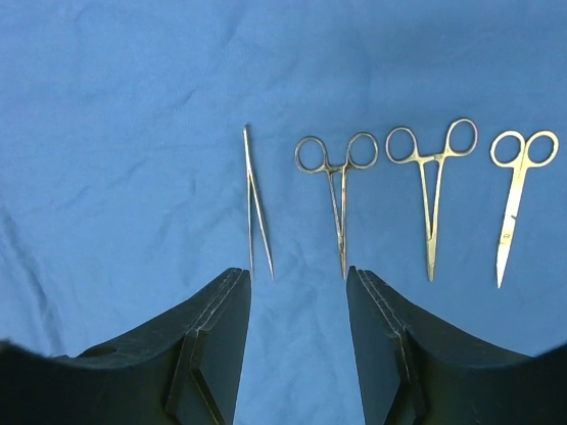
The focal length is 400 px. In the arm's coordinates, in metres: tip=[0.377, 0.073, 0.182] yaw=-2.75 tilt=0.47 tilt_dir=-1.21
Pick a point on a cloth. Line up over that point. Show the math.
Cloth: pixel (119, 87)
Where the gripper would land: (292, 157)
Error right in the image ~ -0.123 m
Error up in the image ~ 0.052 m
Image right, in the arm's axes = (cos(yaw), sin(yaw)) = (cos(-2.75), sin(-2.75)) = (-0.924, -0.382)
Image up, in the arm's axes = (-sin(yaw), cos(yaw)) = (0.382, -0.924)
Move = error right * image right + error up * image up = -0.123 * (-0.924, -0.382) + 0.052 * (0.382, -0.924) = (0.134, -0.001) m
Goal = tip + move = (0.377, 0.073) + (0.134, -0.001) = (0.511, 0.072) m
Distance to move = sqrt(0.134**2 + (-0.001)**2) = 0.134 m
Lined up to begin with (within 0.02 m)? 0.134 >= 0.02, so no
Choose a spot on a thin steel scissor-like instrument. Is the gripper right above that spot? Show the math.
Thin steel scissor-like instrument: pixel (414, 158)
Where the gripper would land: (292, 157)
Error right in the image ~ 0.095 m
Error up in the image ~ -0.001 m
Image right, in the arm's axes = (cos(yaw), sin(yaw)) = (cos(-2.75), sin(-2.75)) = (-0.924, -0.382)
Image up, in the arm's axes = (-sin(yaw), cos(yaw)) = (0.382, -0.924)
Move = error right * image right + error up * image up = 0.095 * (-0.924, -0.382) + (-0.001) * (0.382, -0.924) = (-0.088, -0.035) m
Goal = tip + move = (0.377, 0.073) + (-0.088, -0.035) = (0.289, 0.038) m
Distance to move = sqrt((-0.088)**2 + (-0.035)**2) = 0.095 m
Lined up (within 0.02 m)? 0.095 >= 0.02, so no
